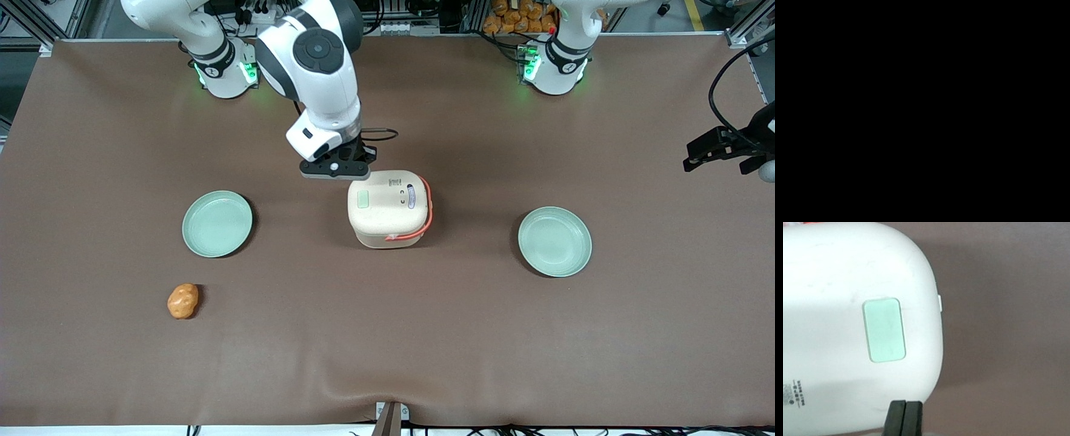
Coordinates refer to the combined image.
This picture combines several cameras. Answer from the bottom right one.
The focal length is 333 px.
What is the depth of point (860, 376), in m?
0.237
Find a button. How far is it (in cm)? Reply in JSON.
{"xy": [885, 329], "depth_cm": 23.3}
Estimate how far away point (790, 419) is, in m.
0.243
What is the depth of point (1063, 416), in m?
0.432
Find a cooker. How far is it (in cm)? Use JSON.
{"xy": [815, 326], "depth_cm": 23.2}
